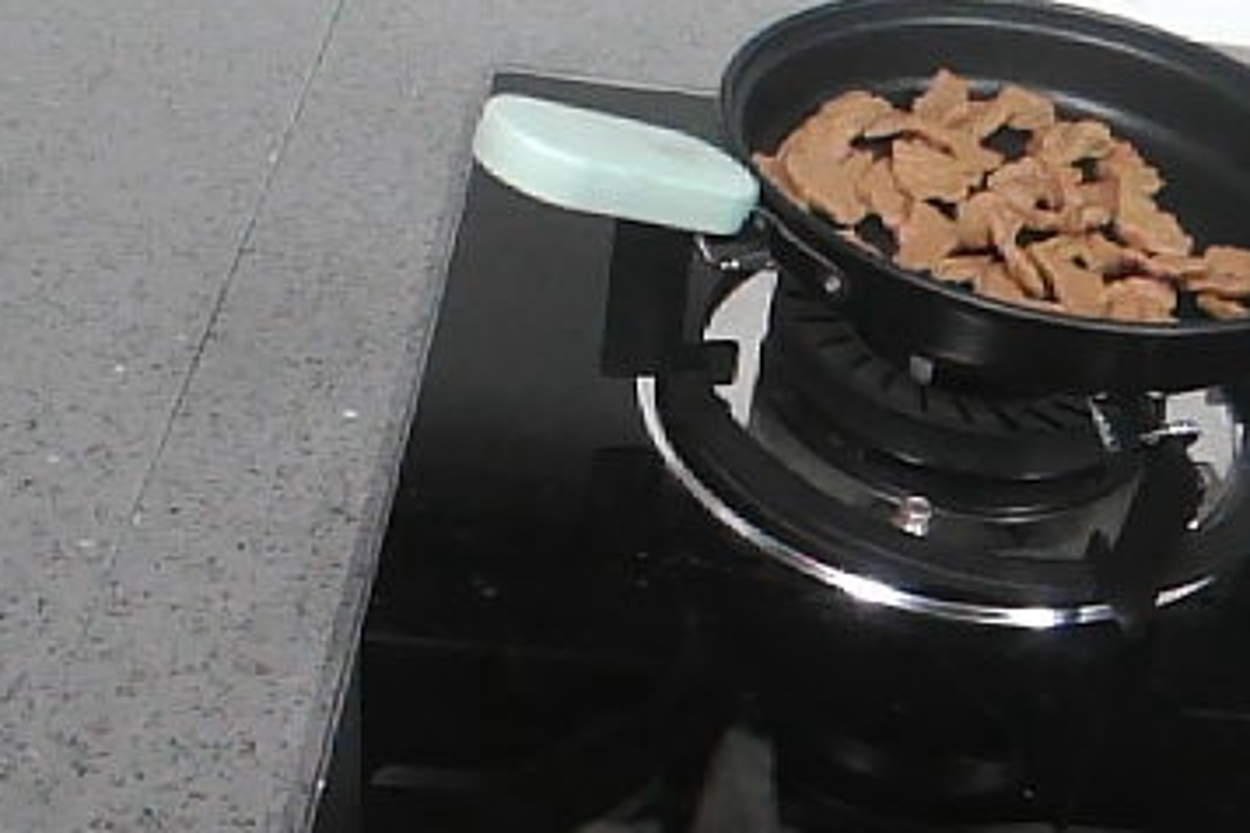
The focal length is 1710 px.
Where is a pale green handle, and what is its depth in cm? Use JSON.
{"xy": [568, 155], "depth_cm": 32.3}
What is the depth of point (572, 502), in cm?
43.4
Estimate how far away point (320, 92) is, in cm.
57.9
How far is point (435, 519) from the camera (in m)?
0.422
